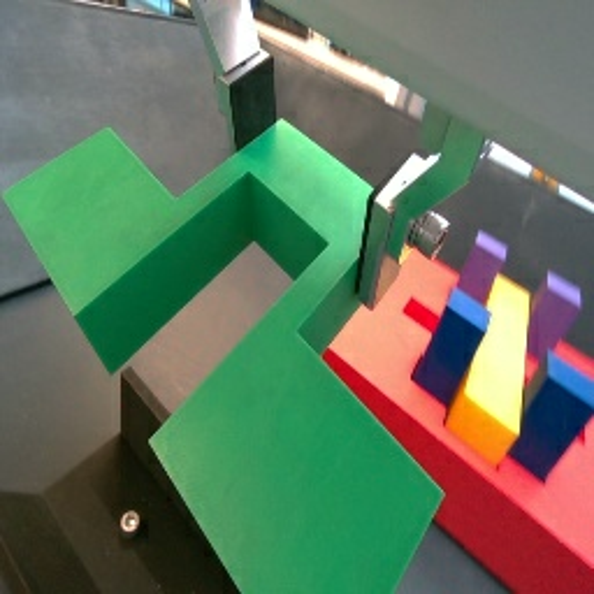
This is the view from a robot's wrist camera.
estimated depth of the spot at 553,286 ... 33.7 centimeters
more remote of the spot at 19,446 and the spot at 42,38 ... The spot at 42,38
depth at the spot at 261,335 ... 10.1 centimeters
